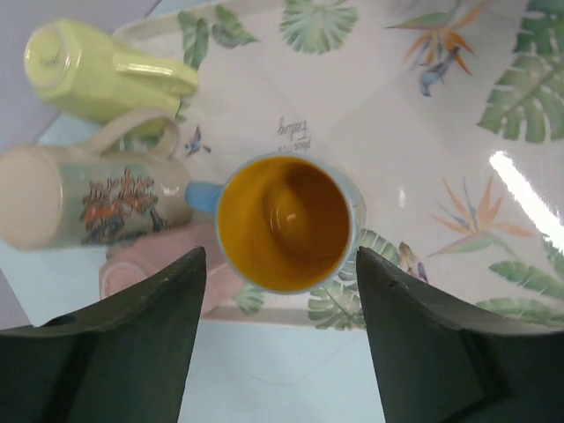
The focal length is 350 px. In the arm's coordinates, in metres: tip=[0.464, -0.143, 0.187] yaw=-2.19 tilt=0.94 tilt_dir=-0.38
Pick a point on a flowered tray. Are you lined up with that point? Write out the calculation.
Flowered tray: at (434, 99)
Where the gripper would land, going straight down: (339, 236)
Gap right in the picture ≈ 0.078 m
Gap up in the picture ≈ 0.113 m
Picture right, in the arm's axes = (cos(yaw), sin(yaw)) = (cos(-2.19), sin(-2.19)) = (-0.580, -0.814)
Picture up, in the arm's axes = (-sin(yaw), cos(yaw)) = (0.814, -0.580)
Move = gap right · picture right + gap up · picture up = 0.078 · (-0.580, -0.814) + 0.113 · (0.814, -0.580) = (0.047, -0.129) m
New position = tip + move = (0.464, -0.143) + (0.047, -0.129) = (0.511, -0.272) m
Distance to move = √(0.047² + (-0.129)²) = 0.137 m
Lined up (within 0.02 m)? 0.137 ≥ 0.02, so no
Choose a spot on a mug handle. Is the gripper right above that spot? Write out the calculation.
Mug handle: at (104, 138)
Where the gripper would land, going straight down: (339, 236)
Gap right in the picture ≈ -0.167 m
Gap up in the picture ≈ 0.079 m
Picture right, in the arm's axes = (cos(yaw), sin(yaw)) = (cos(-2.19), sin(-2.19)) = (-0.580, -0.814)
Picture up, in the arm's axes = (-sin(yaw), cos(yaw)) = (0.814, -0.580)
Move = gap right · picture right + gap up · picture up = -0.167 · (-0.580, -0.814) + 0.079 · (0.814, -0.580) = (0.161, 0.090) m
New position = tip + move = (0.464, -0.143) + (0.161, 0.090) = (0.625, -0.053) m
Distance to move = √(0.161² + 0.090²) = 0.184 m
Lined up (within 0.02 m)? 0.184 ≥ 0.02, so no
